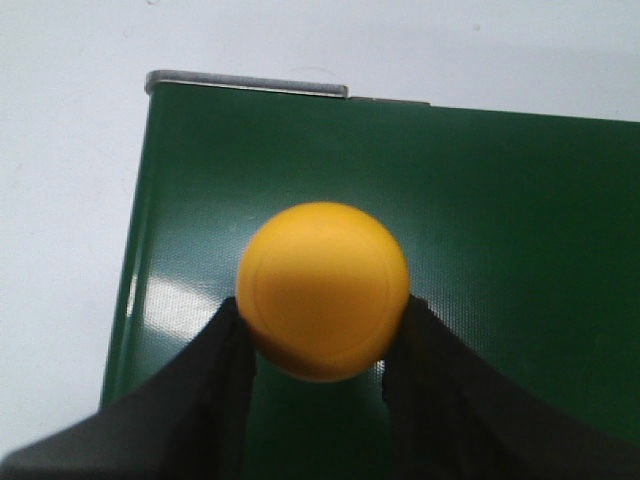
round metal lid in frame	NO
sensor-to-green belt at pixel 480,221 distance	0.196 meters
